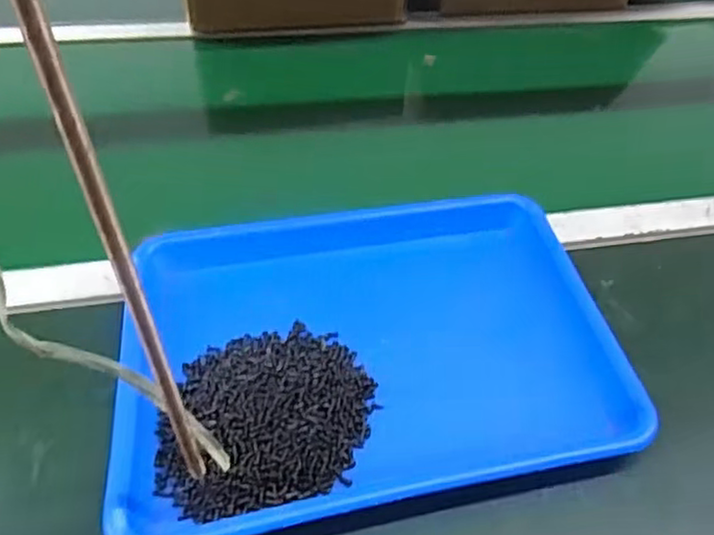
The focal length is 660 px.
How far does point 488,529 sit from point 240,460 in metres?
0.156

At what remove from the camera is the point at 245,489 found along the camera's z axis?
1.336ft

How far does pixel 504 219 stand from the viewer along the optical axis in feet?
1.810

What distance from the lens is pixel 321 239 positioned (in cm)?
57.1

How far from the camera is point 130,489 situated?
1.319 ft

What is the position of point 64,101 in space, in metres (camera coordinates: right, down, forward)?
(-0.090, -0.052, 0.213)

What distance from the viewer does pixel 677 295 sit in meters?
0.532

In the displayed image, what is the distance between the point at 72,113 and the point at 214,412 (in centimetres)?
25.6

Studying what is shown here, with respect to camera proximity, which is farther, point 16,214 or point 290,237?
point 16,214

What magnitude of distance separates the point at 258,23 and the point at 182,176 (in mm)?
348

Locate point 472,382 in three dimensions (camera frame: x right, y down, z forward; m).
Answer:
(0.092, 0.090, 0.515)

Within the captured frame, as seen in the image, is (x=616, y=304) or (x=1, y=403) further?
(x=616, y=304)

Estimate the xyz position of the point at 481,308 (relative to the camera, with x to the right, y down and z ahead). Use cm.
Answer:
(10.4, 3.4, 53.5)

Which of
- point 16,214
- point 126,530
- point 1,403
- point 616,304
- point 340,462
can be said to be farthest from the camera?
point 16,214

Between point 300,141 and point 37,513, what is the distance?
0.798 meters

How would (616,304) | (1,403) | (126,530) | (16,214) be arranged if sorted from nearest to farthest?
(126,530) → (1,403) → (616,304) → (16,214)

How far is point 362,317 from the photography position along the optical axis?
564 millimetres

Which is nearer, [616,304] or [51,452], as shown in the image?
[51,452]

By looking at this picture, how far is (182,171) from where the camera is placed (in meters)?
1.113

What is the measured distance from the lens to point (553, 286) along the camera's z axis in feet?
1.652

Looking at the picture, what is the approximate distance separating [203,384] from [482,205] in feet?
0.895

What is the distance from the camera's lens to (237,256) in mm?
558

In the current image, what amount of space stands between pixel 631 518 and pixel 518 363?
0.142 metres
